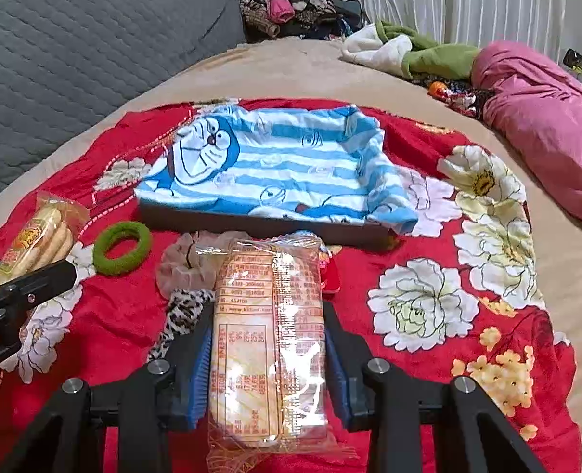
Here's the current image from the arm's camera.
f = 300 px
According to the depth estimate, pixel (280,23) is 1.48 m from the camera.
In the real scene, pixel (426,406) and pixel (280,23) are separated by 1.96 m, point to point.
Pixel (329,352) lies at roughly 0.09 m from the camera.
